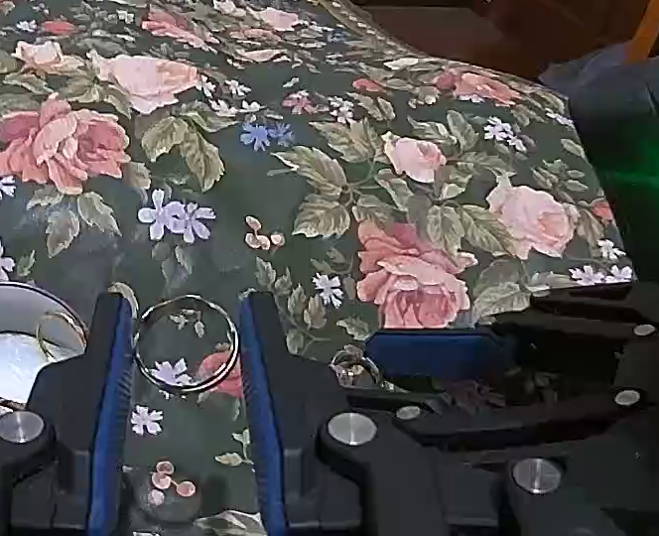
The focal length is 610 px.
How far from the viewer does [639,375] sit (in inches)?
5.80

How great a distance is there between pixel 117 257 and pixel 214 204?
0.04 m

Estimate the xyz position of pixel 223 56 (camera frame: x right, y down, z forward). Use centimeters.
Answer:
(-6.3, -13.1, 35.7)

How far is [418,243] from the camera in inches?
10.65

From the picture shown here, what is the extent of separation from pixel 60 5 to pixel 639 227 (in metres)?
0.38

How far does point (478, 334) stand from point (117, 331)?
0.14m

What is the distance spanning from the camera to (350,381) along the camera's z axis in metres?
0.23

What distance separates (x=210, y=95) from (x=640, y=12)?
6.230ft

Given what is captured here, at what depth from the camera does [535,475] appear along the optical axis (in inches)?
3.06

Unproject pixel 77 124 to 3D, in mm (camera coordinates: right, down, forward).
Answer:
(-105, -59, 236)

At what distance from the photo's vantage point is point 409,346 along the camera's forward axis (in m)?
0.23

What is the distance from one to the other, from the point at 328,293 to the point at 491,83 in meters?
0.21

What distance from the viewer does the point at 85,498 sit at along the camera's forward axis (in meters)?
0.07

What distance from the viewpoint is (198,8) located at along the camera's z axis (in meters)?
0.57

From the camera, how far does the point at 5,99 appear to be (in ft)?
0.76

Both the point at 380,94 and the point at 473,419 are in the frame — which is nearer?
the point at 473,419

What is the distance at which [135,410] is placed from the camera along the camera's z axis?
195 millimetres

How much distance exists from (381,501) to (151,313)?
0.16m

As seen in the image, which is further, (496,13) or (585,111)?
(496,13)

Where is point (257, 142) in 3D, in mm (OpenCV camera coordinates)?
(-32, -56, 269)

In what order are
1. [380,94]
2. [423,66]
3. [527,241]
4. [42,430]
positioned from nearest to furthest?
[42,430], [527,241], [380,94], [423,66]

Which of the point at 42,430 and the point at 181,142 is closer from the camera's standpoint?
the point at 42,430

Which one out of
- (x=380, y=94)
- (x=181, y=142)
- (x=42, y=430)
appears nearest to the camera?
(x=42, y=430)
